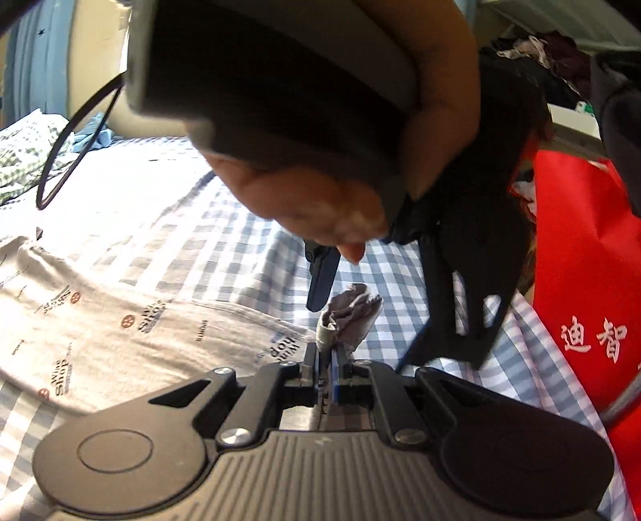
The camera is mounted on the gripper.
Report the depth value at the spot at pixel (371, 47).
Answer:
6.1 cm
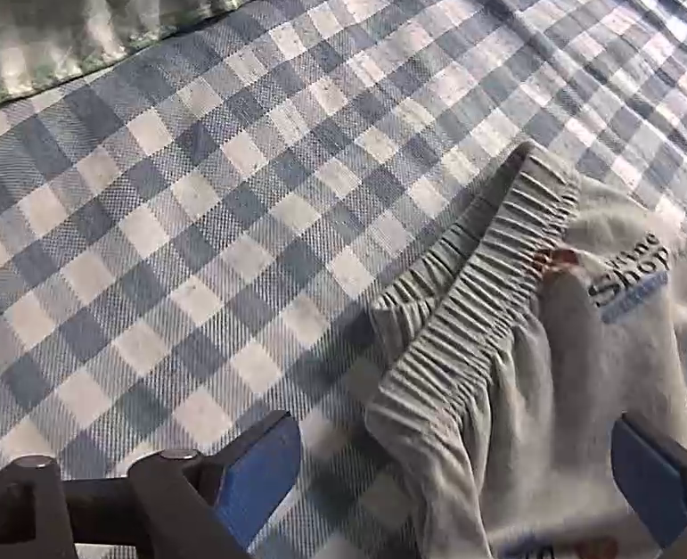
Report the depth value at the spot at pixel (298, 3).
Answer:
28.5 cm
